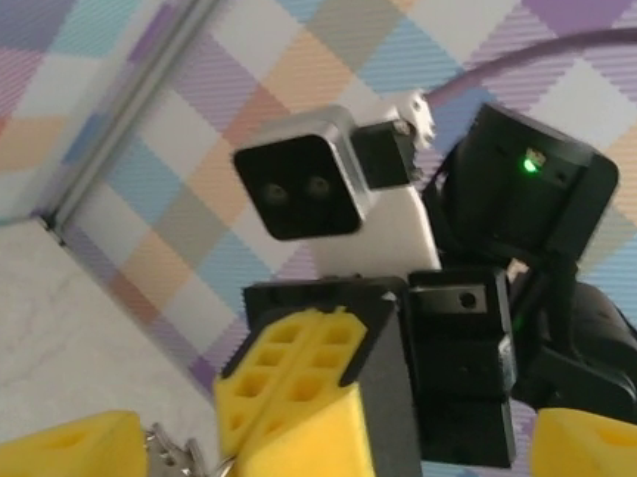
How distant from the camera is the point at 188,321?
2.765 ft

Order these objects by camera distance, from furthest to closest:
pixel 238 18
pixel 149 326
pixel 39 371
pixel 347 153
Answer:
pixel 149 326, pixel 238 18, pixel 39 371, pixel 347 153

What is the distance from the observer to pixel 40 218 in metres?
0.824

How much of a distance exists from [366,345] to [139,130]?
702 mm

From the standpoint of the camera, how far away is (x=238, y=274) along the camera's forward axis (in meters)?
0.798

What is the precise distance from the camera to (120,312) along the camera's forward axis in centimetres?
77.5

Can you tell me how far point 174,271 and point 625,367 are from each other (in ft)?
2.183

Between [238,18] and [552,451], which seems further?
[238,18]

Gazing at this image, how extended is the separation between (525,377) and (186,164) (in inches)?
24.13

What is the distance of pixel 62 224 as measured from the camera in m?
0.849

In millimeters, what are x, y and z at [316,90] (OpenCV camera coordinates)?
(-2, -181, 703)

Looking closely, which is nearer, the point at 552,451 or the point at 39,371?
the point at 552,451

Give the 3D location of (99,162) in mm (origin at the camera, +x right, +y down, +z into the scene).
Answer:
(-302, -105, 803)

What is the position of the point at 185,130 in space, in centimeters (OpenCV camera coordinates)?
(-17.8, -14.5, 77.5)

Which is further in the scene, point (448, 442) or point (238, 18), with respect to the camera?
point (238, 18)

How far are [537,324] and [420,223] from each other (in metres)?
0.096

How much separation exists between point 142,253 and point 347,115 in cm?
69.9

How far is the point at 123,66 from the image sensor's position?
72.1 cm

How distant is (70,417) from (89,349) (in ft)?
0.329

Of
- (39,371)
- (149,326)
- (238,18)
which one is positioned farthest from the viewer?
(149,326)

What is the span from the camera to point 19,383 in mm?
607

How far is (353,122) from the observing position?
7.87 inches

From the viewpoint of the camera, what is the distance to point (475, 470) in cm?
73.7
